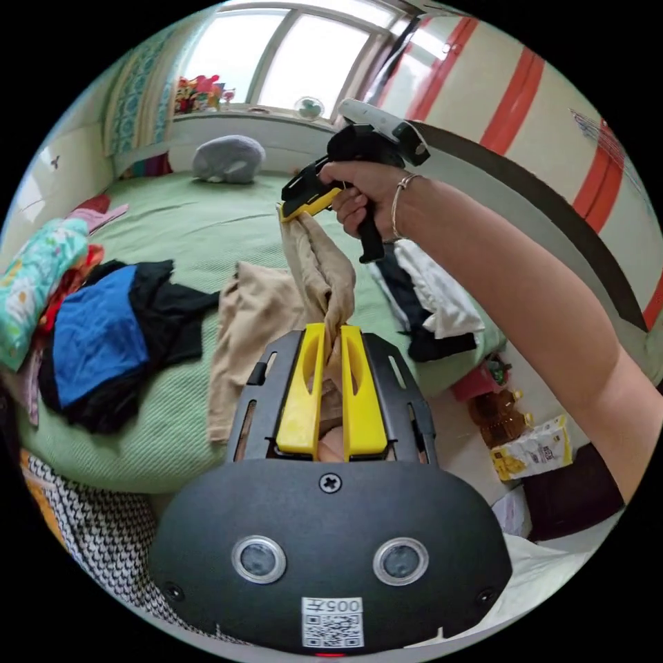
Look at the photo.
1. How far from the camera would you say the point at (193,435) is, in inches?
8.9 in.
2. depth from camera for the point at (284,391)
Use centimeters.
7.9 cm.
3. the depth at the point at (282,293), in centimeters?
37.5 cm.
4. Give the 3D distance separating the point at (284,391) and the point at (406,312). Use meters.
0.409 m.
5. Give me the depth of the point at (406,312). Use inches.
17.0 in.
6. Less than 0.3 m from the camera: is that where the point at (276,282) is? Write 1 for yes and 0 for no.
0
